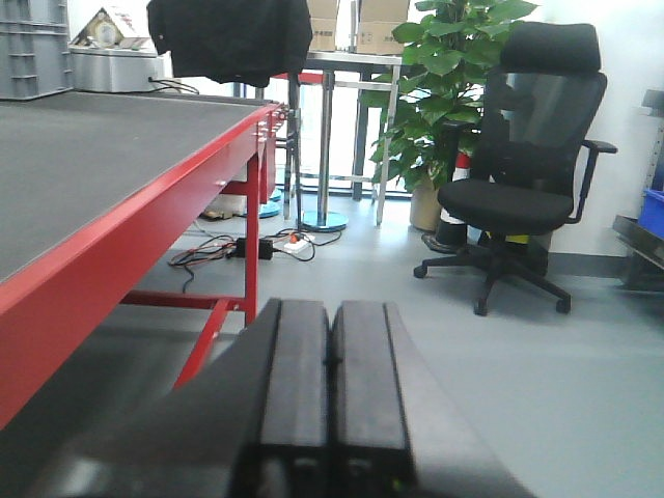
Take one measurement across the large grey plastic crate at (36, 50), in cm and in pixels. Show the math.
Actual size ≈ 21.3 cm
Opposite edges: (36, 24), (36, 97)
Size in the image = 97 - 24 = 73 px
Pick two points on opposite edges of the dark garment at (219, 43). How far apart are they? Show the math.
Actual size ≈ 56.5 cm
Opposite edges: (155, 43), (308, 43)
Size in the image = 308 - 155 = 153 px
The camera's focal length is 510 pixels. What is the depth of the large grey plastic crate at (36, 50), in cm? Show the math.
Depth = focal length * actual size / size in the image = 510 * 21.3 / 73 = 148.8 cm
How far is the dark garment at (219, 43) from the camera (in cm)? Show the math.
Depth = focal length * actual size / size in the image = 510 * 56.5 / 153 = 188.3 cm
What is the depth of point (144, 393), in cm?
144.2
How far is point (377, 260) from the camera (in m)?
2.55
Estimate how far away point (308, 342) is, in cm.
9.9
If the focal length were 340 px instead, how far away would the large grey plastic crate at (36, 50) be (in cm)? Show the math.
Depth = focal length * actual size / size in the image = 340 * 21.3 / 73 = 99.2 cm
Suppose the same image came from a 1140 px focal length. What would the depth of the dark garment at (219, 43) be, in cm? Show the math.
Depth = focal length * actual size / size in the image = 1140 * 56.5 / 153 = 421.0 cm
